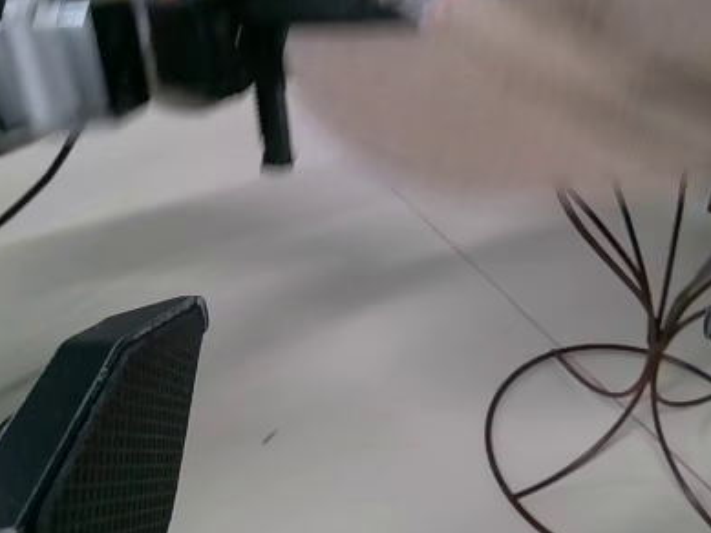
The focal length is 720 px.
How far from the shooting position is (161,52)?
1.040ft

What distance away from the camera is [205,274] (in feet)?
1.69

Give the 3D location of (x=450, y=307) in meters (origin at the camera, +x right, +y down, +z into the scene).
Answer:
(0.063, 0.027, 0.479)

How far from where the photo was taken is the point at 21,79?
12.52 inches

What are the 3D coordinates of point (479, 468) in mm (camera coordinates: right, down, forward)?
(66, 107, 379)

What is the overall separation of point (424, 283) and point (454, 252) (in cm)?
4.0

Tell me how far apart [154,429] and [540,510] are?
1.041 feet

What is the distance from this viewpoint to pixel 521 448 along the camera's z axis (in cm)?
38.7

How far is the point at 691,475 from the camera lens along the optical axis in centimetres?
36.3

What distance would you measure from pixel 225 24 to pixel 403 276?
242mm

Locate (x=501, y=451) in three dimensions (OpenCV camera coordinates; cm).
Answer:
(7.9, 10.0, 38.6)

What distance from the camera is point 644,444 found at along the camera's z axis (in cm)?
38.1

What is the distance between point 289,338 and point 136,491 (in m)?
0.39

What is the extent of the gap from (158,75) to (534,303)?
0.28 metres

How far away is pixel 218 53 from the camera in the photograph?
31.7 centimetres

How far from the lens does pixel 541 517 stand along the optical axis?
35.4cm

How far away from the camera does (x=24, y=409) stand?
6.8 cm
